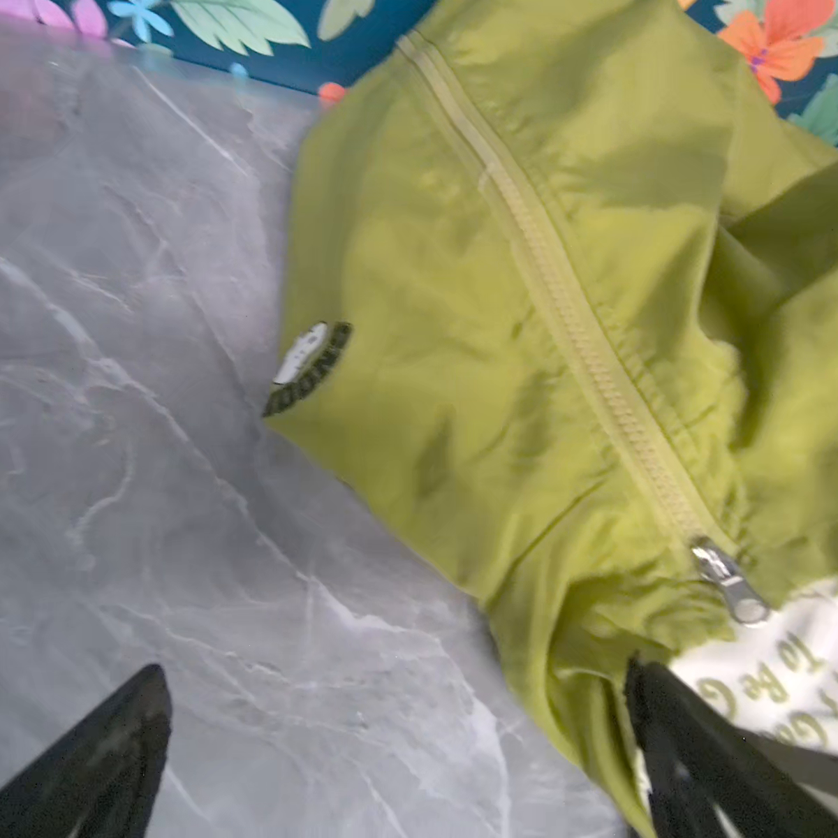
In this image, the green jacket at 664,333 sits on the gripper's right.
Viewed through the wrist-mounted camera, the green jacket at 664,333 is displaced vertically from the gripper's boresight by 4 centimeters up.
